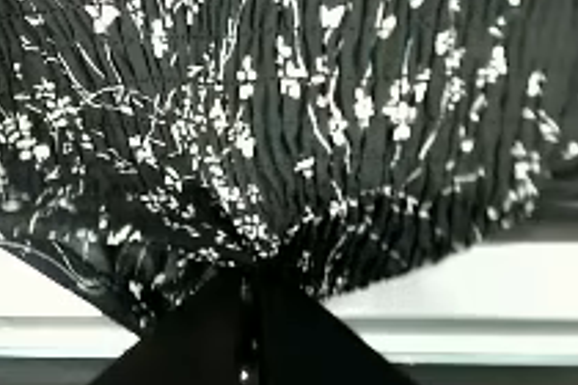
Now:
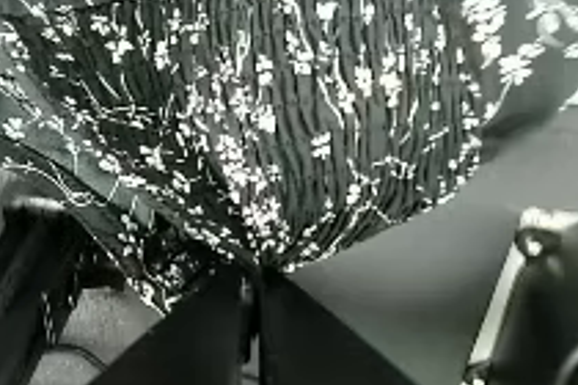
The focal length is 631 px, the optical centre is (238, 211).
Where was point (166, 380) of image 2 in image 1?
on the gripper
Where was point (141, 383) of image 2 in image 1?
on the gripper
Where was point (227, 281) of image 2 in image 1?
on the gripper
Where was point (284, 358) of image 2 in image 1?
on the gripper
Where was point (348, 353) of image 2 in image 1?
on the gripper
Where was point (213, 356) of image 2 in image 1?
on the gripper
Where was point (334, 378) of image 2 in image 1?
on the gripper
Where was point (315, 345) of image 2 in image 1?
on the gripper
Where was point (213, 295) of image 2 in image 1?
on the gripper
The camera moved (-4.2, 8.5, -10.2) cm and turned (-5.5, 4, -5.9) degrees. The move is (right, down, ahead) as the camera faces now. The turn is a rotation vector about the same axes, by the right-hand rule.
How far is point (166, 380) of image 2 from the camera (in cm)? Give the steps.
Same point in image 1: it moves with the camera, so can't triangulate
Estimated depth ≈ 10.0 cm
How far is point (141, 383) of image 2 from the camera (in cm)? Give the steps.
Same point in image 1: it moves with the camera, so can't triangulate
Estimated depth ≈ 9.9 cm
